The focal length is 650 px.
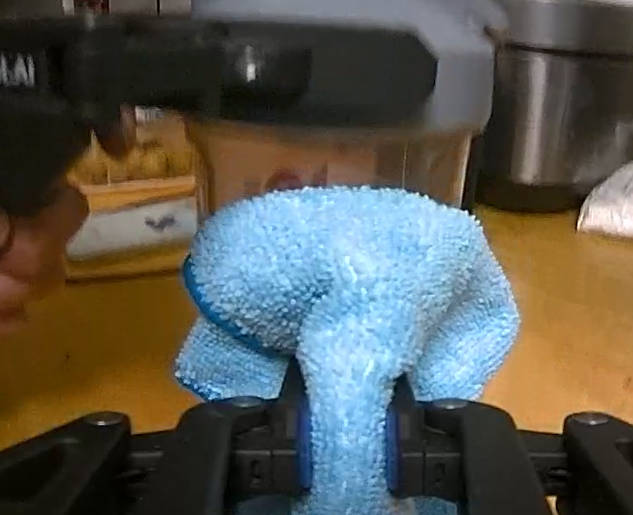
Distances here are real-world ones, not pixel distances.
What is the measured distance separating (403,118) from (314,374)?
0.205 ft

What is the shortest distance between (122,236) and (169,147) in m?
0.212

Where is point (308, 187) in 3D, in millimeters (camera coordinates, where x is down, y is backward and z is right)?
(-16, -149, -2)

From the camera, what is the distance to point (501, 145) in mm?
546

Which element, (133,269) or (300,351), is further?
(133,269)

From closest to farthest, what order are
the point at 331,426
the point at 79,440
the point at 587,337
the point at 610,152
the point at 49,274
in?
the point at 79,440 → the point at 331,426 → the point at 49,274 → the point at 587,337 → the point at 610,152

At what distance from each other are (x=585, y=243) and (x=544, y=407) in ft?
0.820

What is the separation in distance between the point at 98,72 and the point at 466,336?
87 millimetres

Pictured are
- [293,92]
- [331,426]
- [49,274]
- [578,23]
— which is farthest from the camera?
[578,23]

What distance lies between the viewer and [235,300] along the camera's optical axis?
4.70 inches

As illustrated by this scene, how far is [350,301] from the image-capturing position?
0.114m

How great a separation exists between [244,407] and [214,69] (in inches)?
2.55

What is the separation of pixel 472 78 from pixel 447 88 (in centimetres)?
1.0

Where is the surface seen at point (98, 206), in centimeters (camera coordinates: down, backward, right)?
(-4.3, -53.5, -18.8)

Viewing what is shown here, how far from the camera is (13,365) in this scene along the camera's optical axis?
1.026 feet

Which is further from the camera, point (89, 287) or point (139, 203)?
point (139, 203)

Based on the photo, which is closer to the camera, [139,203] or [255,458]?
[255,458]

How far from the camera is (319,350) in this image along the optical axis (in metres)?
0.112

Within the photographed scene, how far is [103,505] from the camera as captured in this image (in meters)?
0.076

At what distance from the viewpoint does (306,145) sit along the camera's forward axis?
14.4 cm

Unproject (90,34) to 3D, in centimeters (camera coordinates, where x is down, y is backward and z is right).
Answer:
(-3.7, -10.1, -3.9)

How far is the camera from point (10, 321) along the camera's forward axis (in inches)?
7.97

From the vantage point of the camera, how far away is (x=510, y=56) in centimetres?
51.3
